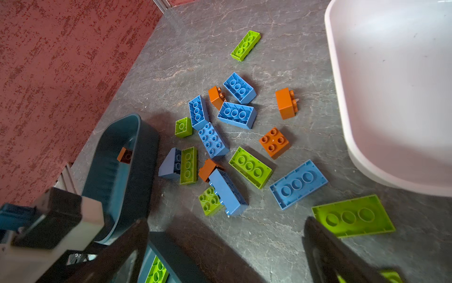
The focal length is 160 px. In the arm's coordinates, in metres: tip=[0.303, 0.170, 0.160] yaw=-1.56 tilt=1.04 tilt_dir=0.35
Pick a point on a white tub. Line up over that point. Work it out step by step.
White tub: pixel (389, 39)
Where the gripper would land: (275, 226)
Offset right in the image ≈ 0.187 m
Offset up in the image ≈ 0.207 m
Image right, in the arm's axes = (cos(yaw), sin(yaw)) = (cos(-1.56), sin(-1.56)) = (0.011, -1.000)
Image up, in the arm's axes = (-sin(yaw), cos(yaw)) = (1.000, 0.011)
Move = offset right × image right + offset up × image up = 0.187 × (0.011, -1.000) + 0.207 × (1.000, 0.011) = (0.209, -0.185) m
Goal = tip + move = (0.303, 0.170) + (0.209, -0.185) = (0.512, -0.015) m
Length of the move = √(0.209² + (-0.185)²) = 0.279 m
Already lined up (within 0.02 m)? 0.279 ≥ 0.02, so no
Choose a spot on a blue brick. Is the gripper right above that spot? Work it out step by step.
Blue brick: pixel (305, 179)
Where the gripper would land: (275, 226)
Offset right in the image ≈ 0.048 m
Offset up in the image ≈ 0.049 m
Image right, in the arm's axes = (cos(yaw), sin(yaw)) = (cos(-1.56), sin(-1.56)) = (0.011, -1.000)
Image up, in the arm's axes = (-sin(yaw), cos(yaw)) = (1.000, 0.011)
Move = offset right × image right + offset up × image up = 0.048 × (0.011, -1.000) + 0.049 × (1.000, 0.011) = (0.050, -0.047) m
Goal = tip + move = (0.303, 0.170) + (0.050, -0.047) = (0.353, 0.123) m
Length of the move = √(0.050² + (-0.047)²) = 0.069 m
Lined up (within 0.02 m)? 0.069 ≥ 0.02, so no
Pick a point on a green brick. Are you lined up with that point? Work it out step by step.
Green brick: pixel (247, 164)
Where the gripper would land: (275, 226)
Offset right in the image ≈ -0.028 m
Offset up in the image ≈ 0.080 m
Image right, in the arm's axes = (cos(yaw), sin(yaw)) = (cos(-1.56), sin(-1.56)) = (0.011, -1.000)
Image up, in the arm's axes = (-sin(yaw), cos(yaw)) = (1.000, 0.011)
Move = offset right × image right + offset up × image up = -0.028 × (0.011, -1.000) + 0.080 × (1.000, 0.011) = (0.080, 0.029) m
Goal = tip + move = (0.303, 0.170) + (0.080, 0.029) = (0.383, 0.199) m
Length of the move = √(0.080² + 0.029²) = 0.085 m
Lined up (within 0.02 m)? 0.085 ≥ 0.02, so no
